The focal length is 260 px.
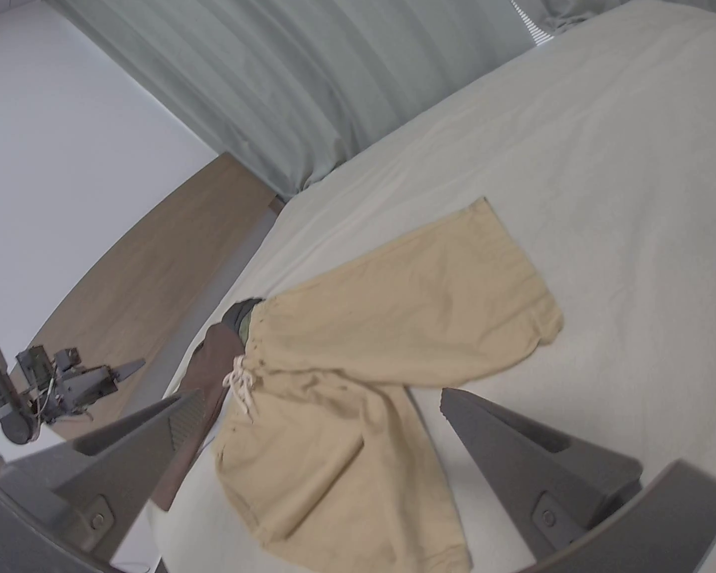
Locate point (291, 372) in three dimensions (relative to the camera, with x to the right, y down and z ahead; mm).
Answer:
(-93, 125, 355)

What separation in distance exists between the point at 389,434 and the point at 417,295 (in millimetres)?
158

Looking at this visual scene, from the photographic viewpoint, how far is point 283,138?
3.726 feet

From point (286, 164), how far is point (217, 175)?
0.371 m

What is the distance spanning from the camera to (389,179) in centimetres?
64.3

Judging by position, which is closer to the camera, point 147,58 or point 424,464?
point 424,464

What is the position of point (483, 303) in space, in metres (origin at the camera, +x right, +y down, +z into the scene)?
(0.122, 0.018, 0.242)

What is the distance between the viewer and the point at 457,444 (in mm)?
190

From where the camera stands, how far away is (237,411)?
381 mm

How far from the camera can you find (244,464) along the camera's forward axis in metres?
0.297

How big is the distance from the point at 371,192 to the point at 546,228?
48.4cm

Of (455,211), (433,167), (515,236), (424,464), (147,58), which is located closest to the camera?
(424,464)

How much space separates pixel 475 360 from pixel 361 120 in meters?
1.131

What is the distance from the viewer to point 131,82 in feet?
2.765

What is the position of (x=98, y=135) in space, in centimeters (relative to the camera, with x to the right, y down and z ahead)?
(-122.8, -71.2, 72.8)

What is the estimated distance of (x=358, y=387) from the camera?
0.263 meters

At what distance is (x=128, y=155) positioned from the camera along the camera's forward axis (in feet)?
2.775

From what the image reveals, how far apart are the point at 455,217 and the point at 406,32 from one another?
89.2 cm

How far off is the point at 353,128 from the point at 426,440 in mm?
1199

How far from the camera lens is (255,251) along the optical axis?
120.4cm

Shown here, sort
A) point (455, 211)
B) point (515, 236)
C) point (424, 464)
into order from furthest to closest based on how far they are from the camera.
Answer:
1. point (455, 211)
2. point (515, 236)
3. point (424, 464)

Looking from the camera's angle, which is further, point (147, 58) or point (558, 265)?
point (147, 58)

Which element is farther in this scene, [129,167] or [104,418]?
[129,167]
